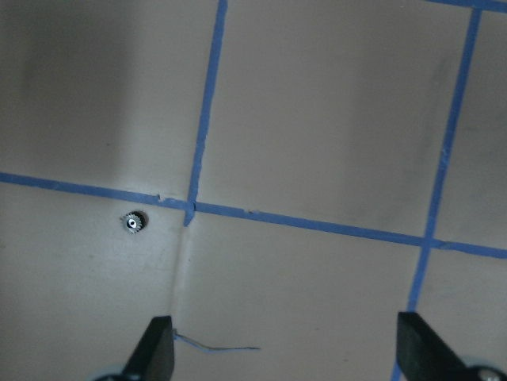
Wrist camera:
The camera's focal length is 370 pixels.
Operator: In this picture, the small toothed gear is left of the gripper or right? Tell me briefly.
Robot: Left!
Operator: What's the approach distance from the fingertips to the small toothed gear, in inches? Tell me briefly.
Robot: 8.7 inches more.
